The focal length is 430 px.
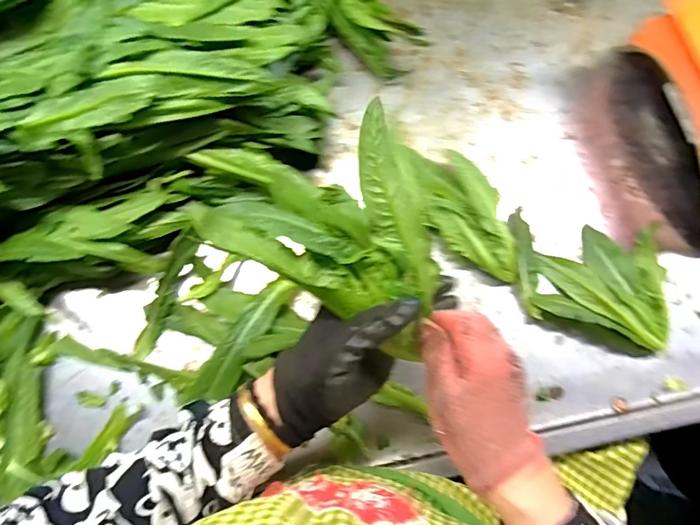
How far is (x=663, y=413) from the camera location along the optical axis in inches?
17.53

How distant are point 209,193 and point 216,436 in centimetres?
25.4

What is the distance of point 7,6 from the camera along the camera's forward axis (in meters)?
0.382

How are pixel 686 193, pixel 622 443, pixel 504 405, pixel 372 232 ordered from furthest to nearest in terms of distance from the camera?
pixel 686 193 → pixel 622 443 → pixel 372 232 → pixel 504 405

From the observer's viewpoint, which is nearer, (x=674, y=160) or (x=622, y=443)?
(x=622, y=443)

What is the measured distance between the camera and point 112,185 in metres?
0.465

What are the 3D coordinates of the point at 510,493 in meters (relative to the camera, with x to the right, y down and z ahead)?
(0.105, 0.150, 0.282)

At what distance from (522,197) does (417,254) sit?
10.25 inches

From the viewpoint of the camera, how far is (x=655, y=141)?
543 mm

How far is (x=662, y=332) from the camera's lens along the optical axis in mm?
456

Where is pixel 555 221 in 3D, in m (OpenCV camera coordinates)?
(0.247, -0.049, 0.518)

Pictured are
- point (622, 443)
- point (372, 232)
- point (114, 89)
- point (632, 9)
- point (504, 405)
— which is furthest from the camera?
point (632, 9)

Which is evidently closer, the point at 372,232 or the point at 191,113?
the point at 372,232

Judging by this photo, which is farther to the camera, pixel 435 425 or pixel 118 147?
pixel 118 147

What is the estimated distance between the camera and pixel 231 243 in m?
0.290

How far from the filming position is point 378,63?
1.792 ft

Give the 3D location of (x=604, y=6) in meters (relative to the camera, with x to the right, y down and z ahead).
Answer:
(0.345, -0.347, 0.586)

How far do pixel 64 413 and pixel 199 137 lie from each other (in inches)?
13.09

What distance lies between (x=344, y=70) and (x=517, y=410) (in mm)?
471

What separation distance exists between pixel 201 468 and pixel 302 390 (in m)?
0.085

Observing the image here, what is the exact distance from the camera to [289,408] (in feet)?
1.039

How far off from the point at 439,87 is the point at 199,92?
302 mm

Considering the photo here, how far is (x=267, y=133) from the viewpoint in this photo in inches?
17.73
